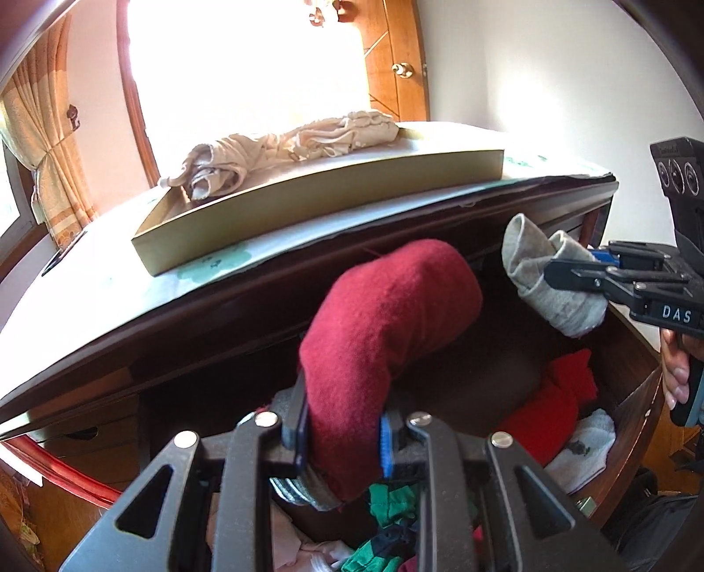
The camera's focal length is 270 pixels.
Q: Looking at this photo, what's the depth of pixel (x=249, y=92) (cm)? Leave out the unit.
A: 101.3
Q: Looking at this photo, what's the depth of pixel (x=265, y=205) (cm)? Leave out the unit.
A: 14.7
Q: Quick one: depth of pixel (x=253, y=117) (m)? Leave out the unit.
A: 1.118
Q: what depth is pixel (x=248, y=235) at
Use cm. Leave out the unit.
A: 15.4
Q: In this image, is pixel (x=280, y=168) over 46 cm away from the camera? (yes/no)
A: No
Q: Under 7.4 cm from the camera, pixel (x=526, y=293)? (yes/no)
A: No
